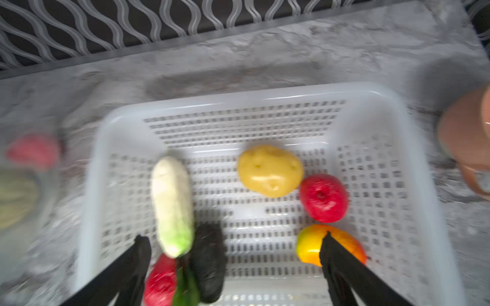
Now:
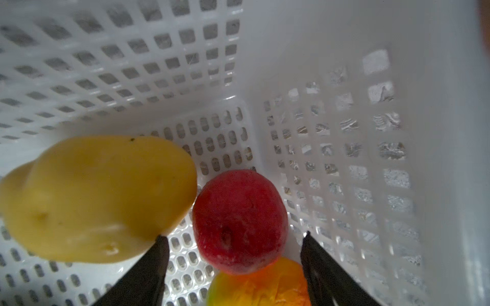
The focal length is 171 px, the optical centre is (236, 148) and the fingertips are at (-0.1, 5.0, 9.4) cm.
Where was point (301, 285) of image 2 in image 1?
[352, 239]
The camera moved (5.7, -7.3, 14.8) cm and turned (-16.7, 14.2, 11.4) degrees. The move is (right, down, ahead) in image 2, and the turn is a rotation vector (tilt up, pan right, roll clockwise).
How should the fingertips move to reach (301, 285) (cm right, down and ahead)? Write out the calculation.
In image 1: (352, 239)
Lens distortion: small
With the camera's turn undone = (352, 239) rotated by (16.7, -14.2, -11.4) degrees = (300, 160)
Disparity in y = 160 - 285 = -125 px
Pixels from centre = 160 - 148 = 12 px
Depth = (focal length × move down - pixels from centre × move ahead) / disparity = (171 × (-7.3) - 12 × 14.8) / (-125) = (-1248.3 - 177.6) / (-125) = -1425.9 / (-125) = 11.4 cm
Right of the camera ≈ 4.3 cm
Down from the camera ≈ 8.6 cm
From the fingertips = (right, down, depth) - fingertips = (4.3, 8.6, 11.4) - (-0.1, 5.0, 9.4) = (4.4, 3.6, 2.0) cm
Would the fingertips close on that exact spot? no
